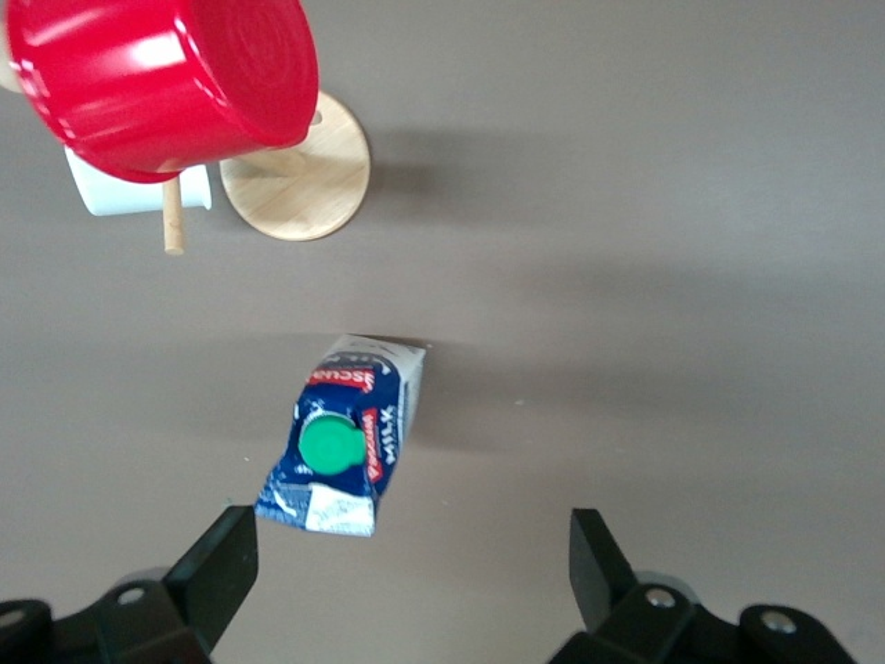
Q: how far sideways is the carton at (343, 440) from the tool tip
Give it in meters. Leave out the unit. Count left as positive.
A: 0.047
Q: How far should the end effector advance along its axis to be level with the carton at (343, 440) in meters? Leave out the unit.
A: 0.130
